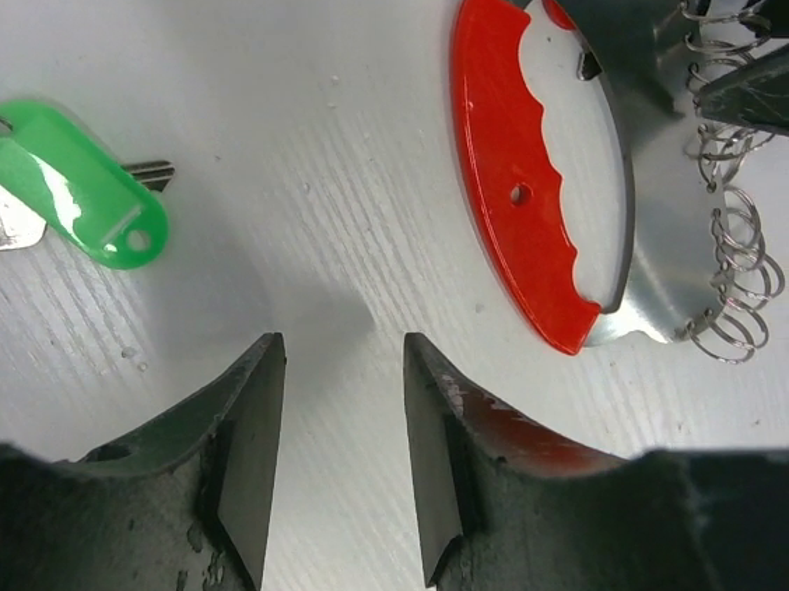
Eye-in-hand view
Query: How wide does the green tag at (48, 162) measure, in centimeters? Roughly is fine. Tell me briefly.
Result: The green tag at (48, 162) has a width of 2 cm.
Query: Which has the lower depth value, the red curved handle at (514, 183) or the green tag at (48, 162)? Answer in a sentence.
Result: Weighing the red curved handle at (514, 183) against the green tag at (48, 162) for camera distance, the nearer is the green tag.
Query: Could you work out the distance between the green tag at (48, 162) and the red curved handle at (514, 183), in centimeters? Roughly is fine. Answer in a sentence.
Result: A straight line from the green tag at (48, 162) to the red curved handle at (514, 183) would be 13 cm long.
